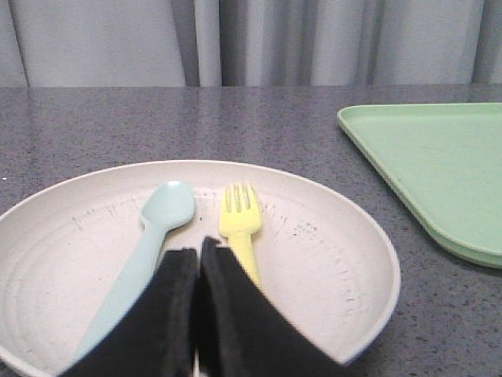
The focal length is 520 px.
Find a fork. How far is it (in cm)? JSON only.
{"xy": [239, 229], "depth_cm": 29.7}
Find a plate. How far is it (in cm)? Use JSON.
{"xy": [29, 282], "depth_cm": 26.0}
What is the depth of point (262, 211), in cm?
32.4
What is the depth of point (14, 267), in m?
0.263
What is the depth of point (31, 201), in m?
0.294
